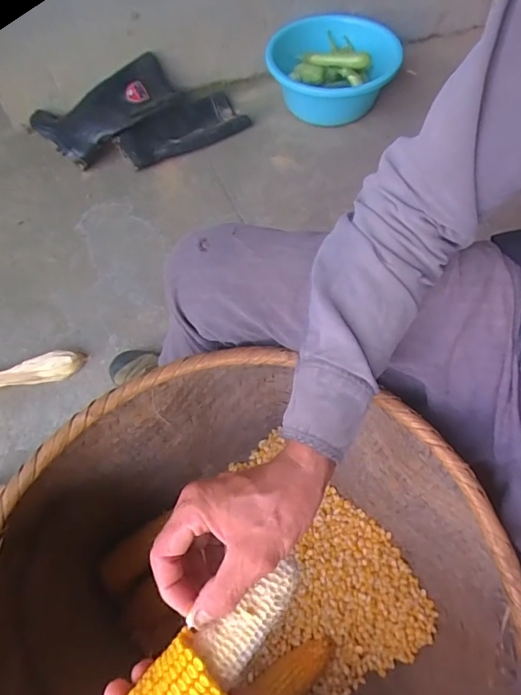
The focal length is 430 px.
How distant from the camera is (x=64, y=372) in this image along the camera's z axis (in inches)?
34.87

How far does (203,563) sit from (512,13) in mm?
417

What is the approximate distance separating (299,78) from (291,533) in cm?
120.4

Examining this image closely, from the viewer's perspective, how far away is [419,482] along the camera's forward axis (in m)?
0.476

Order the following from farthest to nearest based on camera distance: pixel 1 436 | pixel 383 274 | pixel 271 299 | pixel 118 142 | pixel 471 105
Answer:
pixel 118 142, pixel 1 436, pixel 271 299, pixel 383 274, pixel 471 105

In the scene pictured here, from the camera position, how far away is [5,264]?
40.54 inches

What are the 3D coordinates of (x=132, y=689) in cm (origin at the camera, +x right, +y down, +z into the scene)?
(-8.4, 22.5, 28.6)

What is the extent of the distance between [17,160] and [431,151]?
134.7 cm

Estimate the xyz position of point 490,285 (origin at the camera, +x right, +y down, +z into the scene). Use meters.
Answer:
(0.217, -0.058, 0.411)

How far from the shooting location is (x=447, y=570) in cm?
56.8

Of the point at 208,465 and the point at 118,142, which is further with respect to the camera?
the point at 118,142

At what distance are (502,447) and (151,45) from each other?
1.287 metres

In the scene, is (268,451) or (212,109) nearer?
(268,451)

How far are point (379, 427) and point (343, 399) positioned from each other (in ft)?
0.673

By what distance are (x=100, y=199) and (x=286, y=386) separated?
795 millimetres

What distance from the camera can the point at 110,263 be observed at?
102.2cm

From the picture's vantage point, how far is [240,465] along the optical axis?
762 mm

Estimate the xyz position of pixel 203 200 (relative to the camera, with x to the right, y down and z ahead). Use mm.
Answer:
(-146, -380, 1122)

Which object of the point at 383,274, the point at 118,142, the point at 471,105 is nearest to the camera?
the point at 471,105

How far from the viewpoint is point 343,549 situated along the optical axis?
67.0 cm

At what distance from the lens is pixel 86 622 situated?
0.626m

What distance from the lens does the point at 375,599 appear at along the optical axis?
639 millimetres

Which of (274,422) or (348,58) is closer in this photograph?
(274,422)
